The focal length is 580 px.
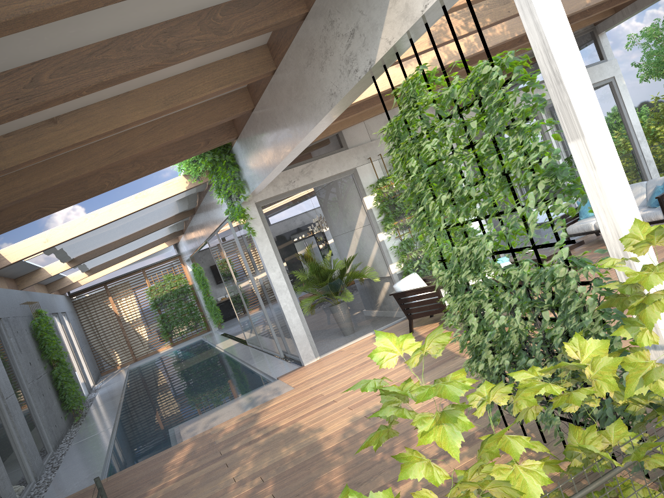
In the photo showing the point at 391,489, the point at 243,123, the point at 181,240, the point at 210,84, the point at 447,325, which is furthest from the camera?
the point at 181,240

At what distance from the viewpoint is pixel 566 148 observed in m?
11.0

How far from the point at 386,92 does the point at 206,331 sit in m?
15.5

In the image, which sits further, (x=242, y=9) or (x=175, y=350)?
(x=175, y=350)

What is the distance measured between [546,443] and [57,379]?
1065 centimetres

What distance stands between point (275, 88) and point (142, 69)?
71.2 inches

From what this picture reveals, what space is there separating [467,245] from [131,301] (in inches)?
766

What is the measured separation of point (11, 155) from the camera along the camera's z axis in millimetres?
4671

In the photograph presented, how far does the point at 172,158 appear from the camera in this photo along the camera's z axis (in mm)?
7327

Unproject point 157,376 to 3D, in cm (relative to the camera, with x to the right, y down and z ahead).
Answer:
(-459, 335, 1514)

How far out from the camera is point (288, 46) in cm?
498

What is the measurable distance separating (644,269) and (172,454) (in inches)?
245

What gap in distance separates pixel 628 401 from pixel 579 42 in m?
11.1

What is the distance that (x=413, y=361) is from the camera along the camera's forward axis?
1.51 metres

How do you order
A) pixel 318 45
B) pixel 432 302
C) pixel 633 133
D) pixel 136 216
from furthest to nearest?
pixel 633 133 → pixel 136 216 → pixel 432 302 → pixel 318 45

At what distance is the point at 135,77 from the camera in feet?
13.3

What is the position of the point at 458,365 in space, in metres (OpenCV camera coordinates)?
(1.33, 1.23, 6.09)

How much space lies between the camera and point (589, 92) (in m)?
2.47

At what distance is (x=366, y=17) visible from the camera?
3.62 meters

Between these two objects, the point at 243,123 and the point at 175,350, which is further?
the point at 175,350

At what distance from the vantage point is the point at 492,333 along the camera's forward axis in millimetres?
3588

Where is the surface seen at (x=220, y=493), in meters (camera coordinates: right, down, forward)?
(-0.99, 2.16, 5.11)
